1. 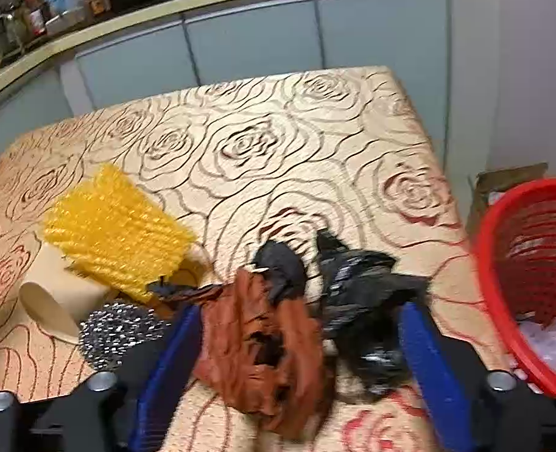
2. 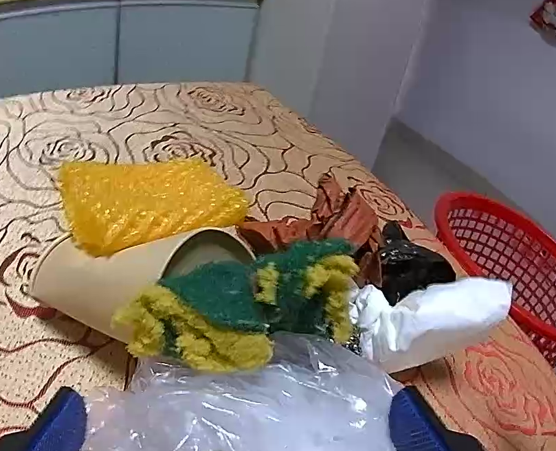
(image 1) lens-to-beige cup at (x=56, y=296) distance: 177 mm.
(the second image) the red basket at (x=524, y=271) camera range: 429 mm.
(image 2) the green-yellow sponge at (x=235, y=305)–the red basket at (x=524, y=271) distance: 438 mm.
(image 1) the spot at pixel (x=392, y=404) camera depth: 150 mm.
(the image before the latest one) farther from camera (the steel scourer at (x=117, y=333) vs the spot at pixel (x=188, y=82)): The spot at pixel (x=188, y=82).
